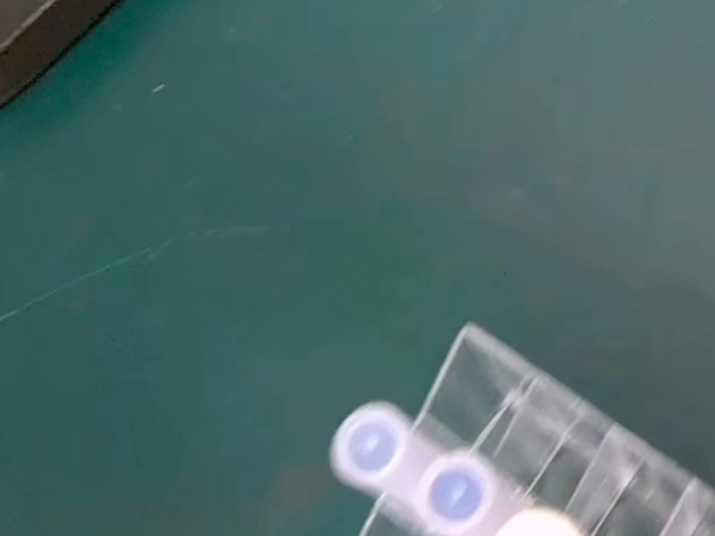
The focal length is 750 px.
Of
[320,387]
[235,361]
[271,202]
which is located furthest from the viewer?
[271,202]

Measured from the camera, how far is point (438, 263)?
0.306 m

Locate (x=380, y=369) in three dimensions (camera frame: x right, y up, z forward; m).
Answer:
(0.009, -0.036, 0.295)

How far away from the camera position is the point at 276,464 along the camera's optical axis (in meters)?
0.296

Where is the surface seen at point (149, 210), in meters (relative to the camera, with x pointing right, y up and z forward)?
(-0.082, 0.019, 0.377)

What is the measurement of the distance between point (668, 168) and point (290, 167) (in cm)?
16.2

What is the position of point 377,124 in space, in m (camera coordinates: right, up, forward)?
(0.012, 0.056, 0.349)

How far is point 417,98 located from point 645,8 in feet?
0.343

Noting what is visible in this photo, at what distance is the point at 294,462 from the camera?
293 millimetres

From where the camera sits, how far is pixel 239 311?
1.096 ft

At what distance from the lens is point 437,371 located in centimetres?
28.5

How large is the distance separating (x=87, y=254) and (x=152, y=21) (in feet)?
0.383

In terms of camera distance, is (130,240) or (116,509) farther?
(130,240)

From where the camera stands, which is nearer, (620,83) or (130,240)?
(620,83)

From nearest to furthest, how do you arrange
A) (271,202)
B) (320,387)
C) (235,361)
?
1. (320,387)
2. (235,361)
3. (271,202)

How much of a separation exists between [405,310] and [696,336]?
11.3 centimetres

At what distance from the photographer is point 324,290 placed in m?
0.322

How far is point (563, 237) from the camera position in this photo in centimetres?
28.8

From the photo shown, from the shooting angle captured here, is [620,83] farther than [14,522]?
No

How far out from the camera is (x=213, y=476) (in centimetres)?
30.5

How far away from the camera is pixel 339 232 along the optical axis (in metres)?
0.332

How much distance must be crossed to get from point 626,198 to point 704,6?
0.093 m

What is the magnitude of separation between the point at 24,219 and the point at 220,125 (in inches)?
3.69
